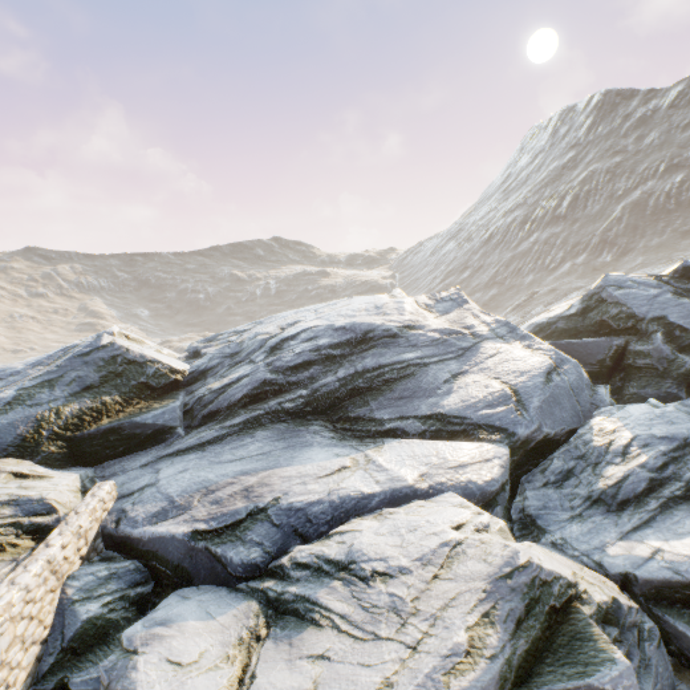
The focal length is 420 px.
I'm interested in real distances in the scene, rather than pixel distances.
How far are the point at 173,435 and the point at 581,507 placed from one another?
11777 millimetres

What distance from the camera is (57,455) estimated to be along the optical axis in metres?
12.5

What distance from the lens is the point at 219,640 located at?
6336 mm

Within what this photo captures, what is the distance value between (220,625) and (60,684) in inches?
120

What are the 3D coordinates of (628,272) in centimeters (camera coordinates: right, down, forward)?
(4174, -1043, 6457)

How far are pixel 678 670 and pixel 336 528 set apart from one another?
663 centimetres

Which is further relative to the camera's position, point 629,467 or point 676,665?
point 629,467

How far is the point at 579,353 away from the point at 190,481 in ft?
49.9

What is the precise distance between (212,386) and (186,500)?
19.1ft

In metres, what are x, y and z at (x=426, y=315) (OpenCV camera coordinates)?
(3.32, -1.16, 17.56)

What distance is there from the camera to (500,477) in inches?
364

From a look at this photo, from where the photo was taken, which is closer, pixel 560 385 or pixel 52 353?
pixel 560 385

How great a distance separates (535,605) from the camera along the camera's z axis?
547cm

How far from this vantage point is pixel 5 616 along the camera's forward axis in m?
6.25

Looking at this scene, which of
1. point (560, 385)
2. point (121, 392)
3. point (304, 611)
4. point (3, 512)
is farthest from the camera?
point (121, 392)

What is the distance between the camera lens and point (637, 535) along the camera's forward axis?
29.1 feet

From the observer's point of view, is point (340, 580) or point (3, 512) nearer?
point (340, 580)

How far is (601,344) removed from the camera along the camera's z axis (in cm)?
1687

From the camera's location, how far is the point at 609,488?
1004 centimetres

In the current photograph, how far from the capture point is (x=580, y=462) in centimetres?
1120

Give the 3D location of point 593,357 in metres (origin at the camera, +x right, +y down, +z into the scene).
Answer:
(9.78, 0.56, 17.02)

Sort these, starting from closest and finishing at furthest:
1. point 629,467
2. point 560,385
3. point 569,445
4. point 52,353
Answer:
point 629,467 < point 569,445 < point 560,385 < point 52,353

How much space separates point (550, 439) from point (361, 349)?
6631mm
